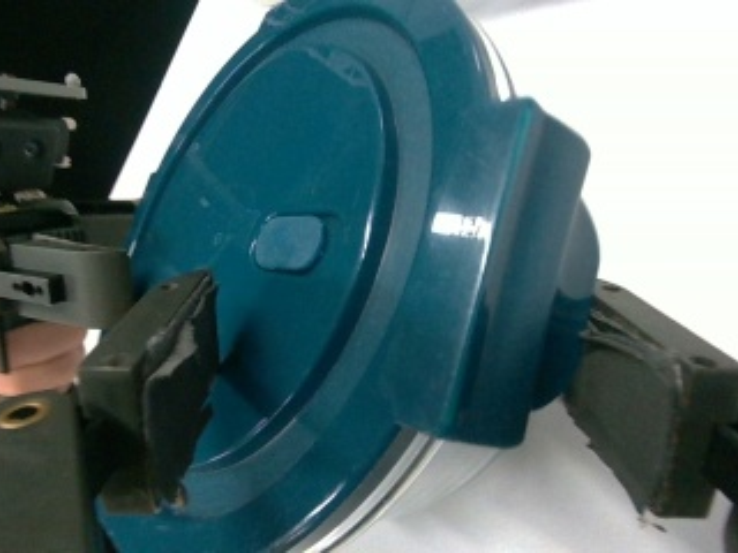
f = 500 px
distance from camera to pixel (589, 270) (millimeters) = 77
farthest of pixel (573, 344) and pixel (33, 199) = pixel (33, 199)
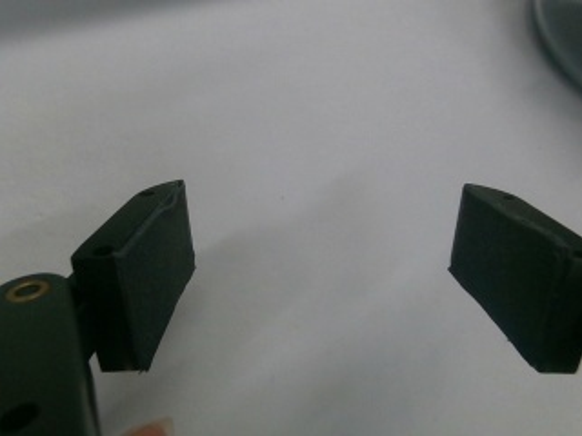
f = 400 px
distance from camera to pixel (155, 57) (millimeters) = 152
farthest of pixel (177, 69) and pixel (488, 229) = pixel (177, 69)
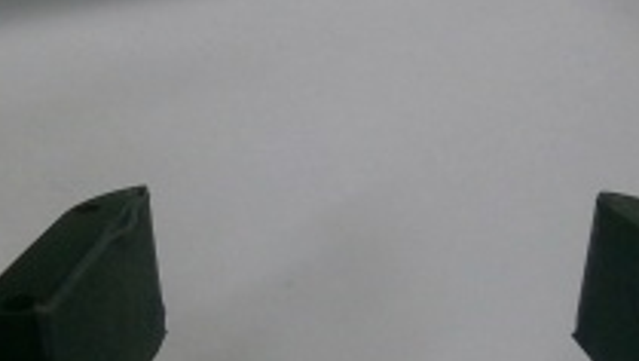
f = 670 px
distance from camera to pixel (337, 338) (millimeters) = 153
farthest of pixel (184, 81) and pixel (631, 84) = pixel (631, 84)
